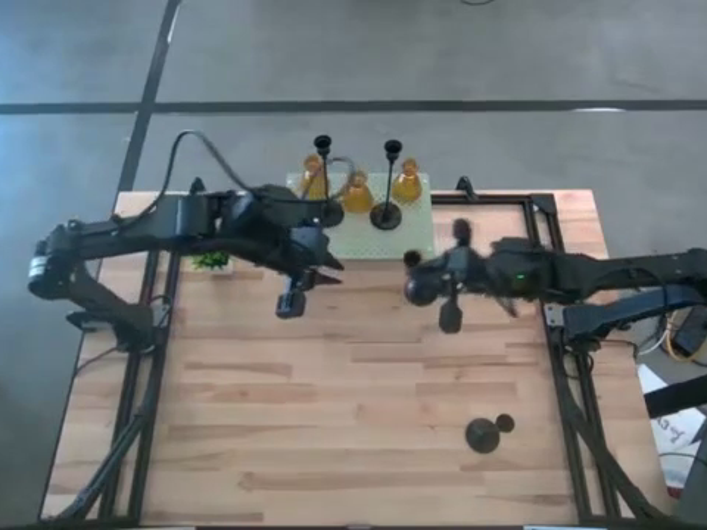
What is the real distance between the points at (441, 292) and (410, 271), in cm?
6.9
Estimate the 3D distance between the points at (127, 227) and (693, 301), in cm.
85.2
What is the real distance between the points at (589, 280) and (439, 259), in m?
0.23
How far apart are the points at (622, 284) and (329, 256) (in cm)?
44.9
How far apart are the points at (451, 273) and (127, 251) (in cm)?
46.7
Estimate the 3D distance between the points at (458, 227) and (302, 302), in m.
0.30
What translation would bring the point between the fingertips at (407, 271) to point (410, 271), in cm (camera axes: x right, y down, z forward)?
0.4, 0.0, -1.0
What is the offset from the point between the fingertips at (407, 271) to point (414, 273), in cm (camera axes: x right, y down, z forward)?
1.1, 0.2, -1.5
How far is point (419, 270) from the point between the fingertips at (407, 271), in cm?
2.2
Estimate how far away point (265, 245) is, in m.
0.66
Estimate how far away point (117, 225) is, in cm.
62.1
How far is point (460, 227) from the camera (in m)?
0.79
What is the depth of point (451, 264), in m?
0.72
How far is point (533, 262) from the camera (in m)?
0.66
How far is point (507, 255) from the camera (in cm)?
67.5
